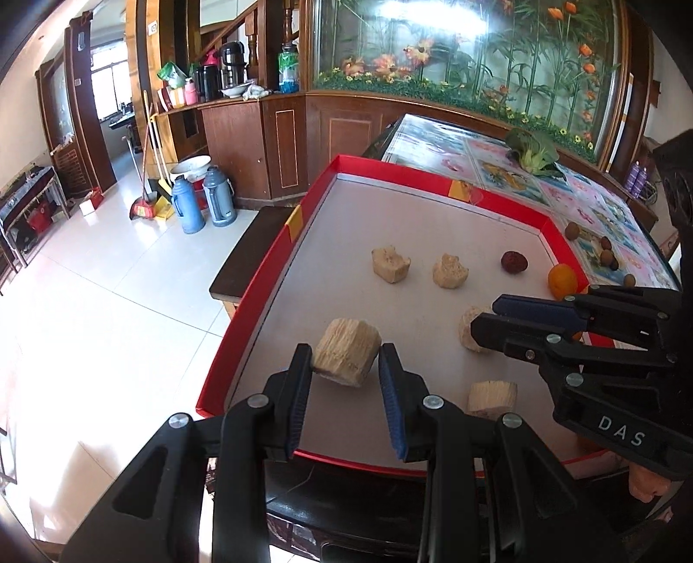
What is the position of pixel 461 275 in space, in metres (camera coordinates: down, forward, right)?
(-0.007, 0.166, 0.079)

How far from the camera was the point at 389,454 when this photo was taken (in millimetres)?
103

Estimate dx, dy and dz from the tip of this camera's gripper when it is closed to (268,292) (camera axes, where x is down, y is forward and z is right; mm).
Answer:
(-31, 18, -43)

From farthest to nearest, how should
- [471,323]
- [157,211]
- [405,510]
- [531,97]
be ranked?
[157,211], [531,97], [471,323], [405,510]

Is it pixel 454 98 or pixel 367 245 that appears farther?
pixel 454 98

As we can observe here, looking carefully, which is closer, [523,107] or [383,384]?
[383,384]

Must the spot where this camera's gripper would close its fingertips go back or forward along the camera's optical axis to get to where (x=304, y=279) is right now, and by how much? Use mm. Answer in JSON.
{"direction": "forward", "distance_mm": 39}

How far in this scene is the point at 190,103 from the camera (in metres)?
1.08

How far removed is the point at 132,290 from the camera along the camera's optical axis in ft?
3.61

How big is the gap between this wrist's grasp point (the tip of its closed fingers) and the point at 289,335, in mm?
32

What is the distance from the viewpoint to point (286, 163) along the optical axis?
4.513ft

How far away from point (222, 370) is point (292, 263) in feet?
0.30

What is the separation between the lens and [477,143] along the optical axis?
49.6cm

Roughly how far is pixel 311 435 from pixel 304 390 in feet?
0.10

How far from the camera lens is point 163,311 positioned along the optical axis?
3.405 ft

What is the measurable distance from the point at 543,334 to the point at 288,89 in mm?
1481

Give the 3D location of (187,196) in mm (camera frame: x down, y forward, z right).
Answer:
(-497, 1252, -876)

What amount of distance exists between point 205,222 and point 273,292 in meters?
1.60

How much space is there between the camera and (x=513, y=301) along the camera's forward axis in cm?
12.6

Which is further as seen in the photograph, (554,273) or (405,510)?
(554,273)

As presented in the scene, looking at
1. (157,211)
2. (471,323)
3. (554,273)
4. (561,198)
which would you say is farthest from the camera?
(157,211)

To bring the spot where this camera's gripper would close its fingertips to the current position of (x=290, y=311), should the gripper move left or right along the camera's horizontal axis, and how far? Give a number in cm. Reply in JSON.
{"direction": "left", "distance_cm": 3.1}

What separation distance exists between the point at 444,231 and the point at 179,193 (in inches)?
58.22

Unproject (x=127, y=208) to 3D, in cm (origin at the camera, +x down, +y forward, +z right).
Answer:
(-66.9, 168.4, -189.1)

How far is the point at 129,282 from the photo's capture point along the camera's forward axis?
114.0cm

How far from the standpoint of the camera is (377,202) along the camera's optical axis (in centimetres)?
24.1

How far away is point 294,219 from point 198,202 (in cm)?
154.6
